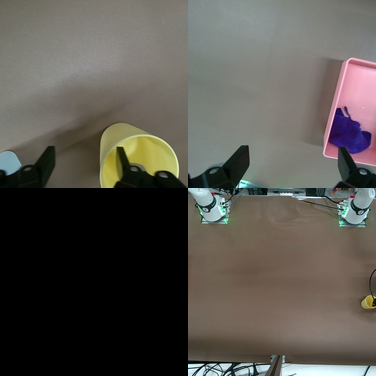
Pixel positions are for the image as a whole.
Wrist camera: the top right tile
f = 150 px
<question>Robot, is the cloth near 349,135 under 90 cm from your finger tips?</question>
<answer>yep</answer>
